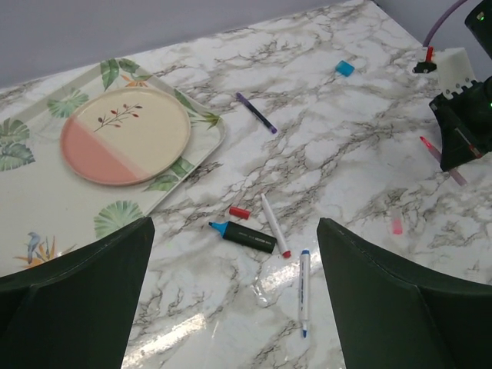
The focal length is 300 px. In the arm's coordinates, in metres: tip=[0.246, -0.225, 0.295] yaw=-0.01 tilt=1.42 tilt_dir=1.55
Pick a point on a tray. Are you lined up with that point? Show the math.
Tray: at (55, 211)
Spot straight below the gripper: (229, 314)
Offset right in the image ≈ -0.258 m
Offset up in the image ≈ 0.135 m
Image right, in the arm's axes = (cos(yaw), sin(yaw)) = (cos(-0.01), sin(-0.01)) = (1.000, -0.010)
Image up, in the arm's axes = (-sin(yaw), cos(yaw)) = (0.010, 1.000)
Move = offset right × image right + offset up × image up = -0.258 × (1.000, -0.010) + 0.135 × (0.010, 1.000) = (-0.257, 0.138) m
Target = tip + move = (0.246, -0.225) + (-0.257, 0.138) = (-0.011, -0.087) m
Distance to move = √((-0.257)² + 0.138²) = 0.292 m
Lined up (within 0.02 m)? 0.292 ≥ 0.02, so no
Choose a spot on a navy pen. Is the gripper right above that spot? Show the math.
Navy pen: at (234, 232)
Spot straight below the gripper: (229, 314)
Offset right in the image ≈ 0.004 m
Offset up in the image ≈ 0.106 m
Image right, in the arm's axes = (cos(yaw), sin(yaw)) = (cos(-0.01), sin(-0.01)) = (1.000, -0.010)
Image up, in the arm's axes = (-sin(yaw), cos(yaw)) = (0.010, 1.000)
Move = offset right × image right + offset up × image up = 0.004 × (1.000, -0.010) + 0.106 × (0.010, 1.000) = (0.005, 0.106) m
Target = tip + move = (0.246, -0.225) + (0.005, 0.106) = (0.251, -0.119) m
Distance to move = √(0.005² + 0.106²) = 0.106 m
Lined up (within 0.02 m)? 0.106 ≥ 0.02, so no
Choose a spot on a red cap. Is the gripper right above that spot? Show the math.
Red cap: at (236, 211)
Spot straight below the gripper: (229, 314)
Offset right in the image ≈ 0.006 m
Offset up in the image ≈ 0.142 m
Image right, in the arm's axes = (cos(yaw), sin(yaw)) = (cos(-0.01), sin(-0.01)) = (1.000, -0.010)
Image up, in the arm's axes = (-sin(yaw), cos(yaw)) = (0.010, 1.000)
Move = offset right × image right + offset up × image up = 0.006 × (1.000, -0.010) + 0.142 × (0.010, 1.000) = (0.007, 0.142) m
Target = tip + move = (0.246, -0.225) + (0.007, 0.142) = (0.253, -0.083) m
Distance to move = √(0.007² + 0.142²) = 0.142 m
Lined up (within 0.02 m)? 0.142 ≥ 0.02, so no
